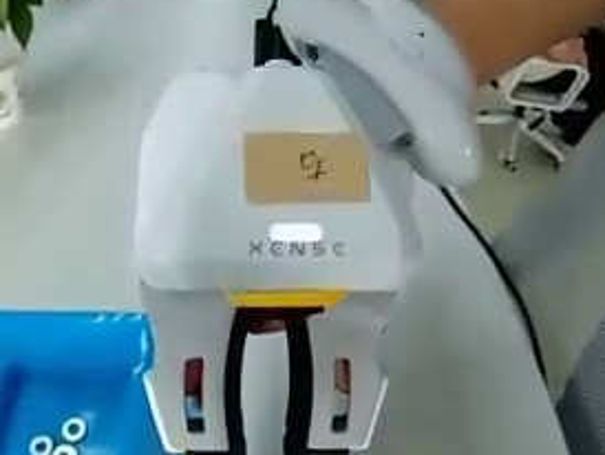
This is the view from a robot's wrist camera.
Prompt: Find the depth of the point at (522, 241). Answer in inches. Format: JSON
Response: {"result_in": 13.9}

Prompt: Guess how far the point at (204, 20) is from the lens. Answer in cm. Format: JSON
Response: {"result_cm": 91.0}

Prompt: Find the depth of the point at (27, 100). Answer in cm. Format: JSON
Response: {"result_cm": 58.4}

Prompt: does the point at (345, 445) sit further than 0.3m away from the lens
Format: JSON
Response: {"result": false}

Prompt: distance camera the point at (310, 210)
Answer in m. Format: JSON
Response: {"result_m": 0.091}

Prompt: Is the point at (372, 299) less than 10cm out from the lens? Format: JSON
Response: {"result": false}

